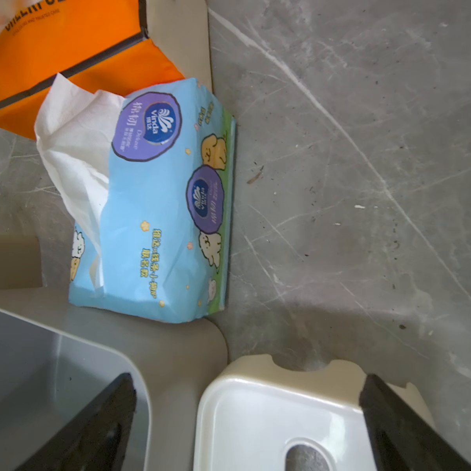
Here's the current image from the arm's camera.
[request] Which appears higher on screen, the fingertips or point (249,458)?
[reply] In the picture, the fingertips appear higher than point (249,458).
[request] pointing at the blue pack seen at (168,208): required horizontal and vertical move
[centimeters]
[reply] That's 4.5cm to the left and 3.2cm up.
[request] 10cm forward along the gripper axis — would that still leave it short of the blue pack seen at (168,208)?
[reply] Nope
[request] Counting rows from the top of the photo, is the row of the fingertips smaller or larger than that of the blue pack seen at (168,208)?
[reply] The row number is larger for the fingertips.
